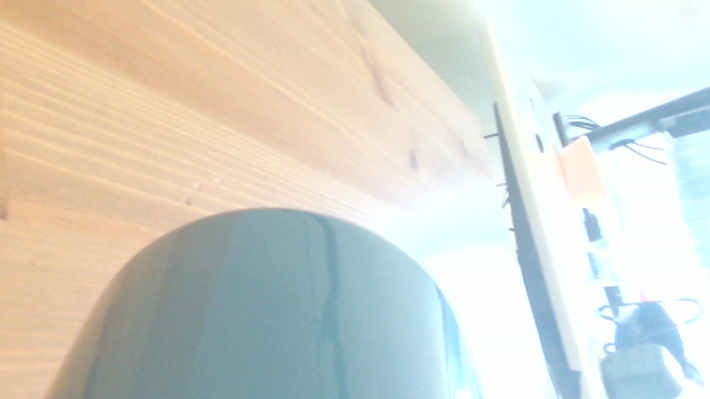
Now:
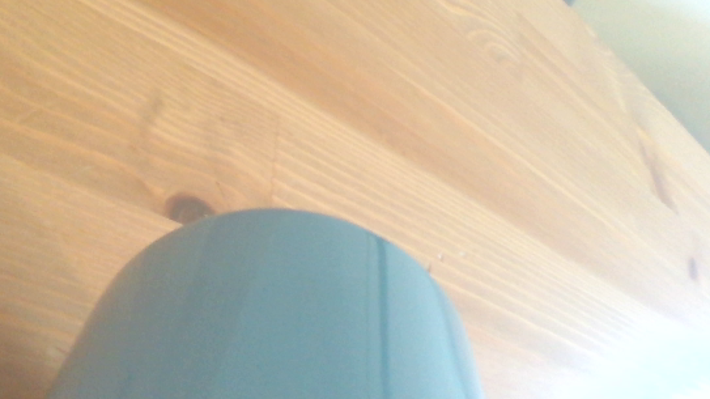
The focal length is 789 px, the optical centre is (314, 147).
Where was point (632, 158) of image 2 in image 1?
[356, 64]
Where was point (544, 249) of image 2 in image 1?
[292, 162]
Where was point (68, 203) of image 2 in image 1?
out of view
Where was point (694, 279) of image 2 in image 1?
[415, 169]
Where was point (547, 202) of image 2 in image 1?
[289, 115]
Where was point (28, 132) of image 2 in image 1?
out of view
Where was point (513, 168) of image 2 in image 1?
[255, 85]
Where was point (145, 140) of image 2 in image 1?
out of view
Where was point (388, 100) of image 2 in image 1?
[123, 23]
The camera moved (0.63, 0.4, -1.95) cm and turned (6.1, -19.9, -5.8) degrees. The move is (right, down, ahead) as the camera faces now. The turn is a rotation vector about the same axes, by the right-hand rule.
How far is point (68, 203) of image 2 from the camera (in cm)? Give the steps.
Same point in image 1: out of view, so can't triangulate
Depth ~ 18.7 cm
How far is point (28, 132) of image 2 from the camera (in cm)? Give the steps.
Same point in image 1: out of view, so can't triangulate
Depth ~ 18.4 cm
